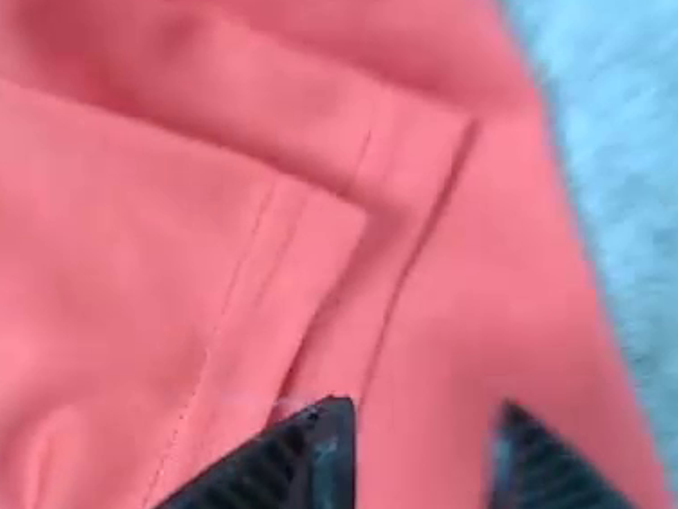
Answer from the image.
Question: Of the spot at pixel (542, 482) and the spot at pixel (96, 184), is the latter farther from the camera?
Answer: Yes

Question: what is distance of the spot at pixel (335, 186) to the camera
Answer: Approx. 150 millimeters

Question: Work out how far the spot at pixel (621, 405) is from the camera's viewpoint.
Answer: Approx. 156 millimeters

